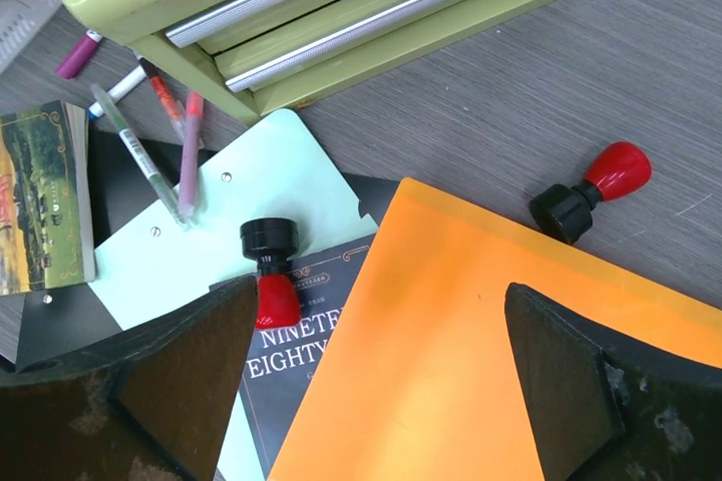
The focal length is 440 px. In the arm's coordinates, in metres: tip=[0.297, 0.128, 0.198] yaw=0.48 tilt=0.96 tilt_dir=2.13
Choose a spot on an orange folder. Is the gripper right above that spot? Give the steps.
Orange folder: pixel (411, 415)
Going straight down, the gripper lands at: (407, 283)
Gap right in the image: about 0.003 m
Gap up in the image: about -0.090 m
Image right, in the arm's axes = (cos(yaw), sin(yaw)) = (cos(0.48), sin(0.48)) = (0.887, 0.462)
Image up, in the arm's axes = (-sin(yaw), cos(yaw)) = (-0.462, 0.887)
Move = gap right * image right + gap up * image up = 0.003 * (0.887, 0.462) + (-0.090) * (-0.462, 0.887) = (0.044, -0.078) m
Goal = tip + move = (0.297, 0.128) + (0.044, -0.078) = (0.341, 0.050) m
Distance to move = sqrt(0.044^2 + (-0.078)^2) = 0.090 m
Lined up (within 0.02 m)? 0.090 >= 0.02, so no
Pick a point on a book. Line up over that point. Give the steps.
Book: pixel (25, 215)
Going straight down, the gripper lands at: (407, 283)
Gap right in the image: about -0.310 m
Gap up in the image: about 0.051 m
Image right, in the arm's axes = (cos(yaw), sin(yaw)) = (cos(0.48), sin(0.48)) = (0.887, 0.462)
Image up, in the arm's axes = (-sin(yaw), cos(yaw)) = (-0.462, 0.887)
Move = gap right * image right + gap up * image up = -0.310 * (0.887, 0.462) + 0.051 * (-0.462, 0.887) = (-0.299, -0.098) m
Goal = tip + move = (0.297, 0.128) + (-0.299, -0.098) = (-0.002, 0.030) m
Distance to move = sqrt((-0.299)^2 + (-0.098)^2) = 0.315 m
Lined up before moving (within 0.02 m)? 0.315 >= 0.02, so no
